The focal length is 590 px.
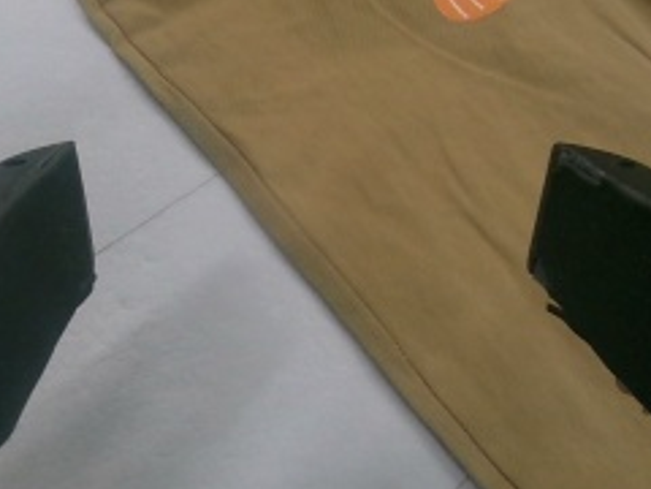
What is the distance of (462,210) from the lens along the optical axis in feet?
0.536

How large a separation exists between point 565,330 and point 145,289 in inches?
4.13

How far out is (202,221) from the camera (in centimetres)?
14.7

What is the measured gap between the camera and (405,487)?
0.130m

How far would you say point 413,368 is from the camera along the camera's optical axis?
0.466ft

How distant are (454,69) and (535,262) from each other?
9.7 cm

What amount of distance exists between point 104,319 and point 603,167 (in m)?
0.104

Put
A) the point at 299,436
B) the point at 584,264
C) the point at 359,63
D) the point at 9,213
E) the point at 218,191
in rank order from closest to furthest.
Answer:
the point at 9,213 → the point at 584,264 → the point at 299,436 → the point at 218,191 → the point at 359,63

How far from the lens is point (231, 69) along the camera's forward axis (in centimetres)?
16.6

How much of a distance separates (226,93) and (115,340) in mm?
74

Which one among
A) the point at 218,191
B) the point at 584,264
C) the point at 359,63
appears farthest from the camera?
the point at 359,63

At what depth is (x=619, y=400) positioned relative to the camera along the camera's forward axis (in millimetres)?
149

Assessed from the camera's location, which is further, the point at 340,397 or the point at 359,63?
the point at 359,63

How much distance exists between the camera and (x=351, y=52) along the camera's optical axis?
17.9 centimetres

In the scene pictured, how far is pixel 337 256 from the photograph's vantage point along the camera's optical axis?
0.492 feet

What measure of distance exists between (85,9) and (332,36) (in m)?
0.074

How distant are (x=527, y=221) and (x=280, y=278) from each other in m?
0.071

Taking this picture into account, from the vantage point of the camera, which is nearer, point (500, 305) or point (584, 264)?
point (584, 264)

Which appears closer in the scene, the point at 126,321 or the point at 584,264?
the point at 584,264

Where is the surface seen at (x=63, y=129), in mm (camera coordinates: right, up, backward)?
(-69, 30, -149)

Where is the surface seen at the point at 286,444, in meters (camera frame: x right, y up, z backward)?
(-0.009, -0.043, -0.129)

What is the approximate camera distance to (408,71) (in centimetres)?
18.0

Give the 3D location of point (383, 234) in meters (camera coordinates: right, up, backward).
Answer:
(0.015, 0.003, -0.155)
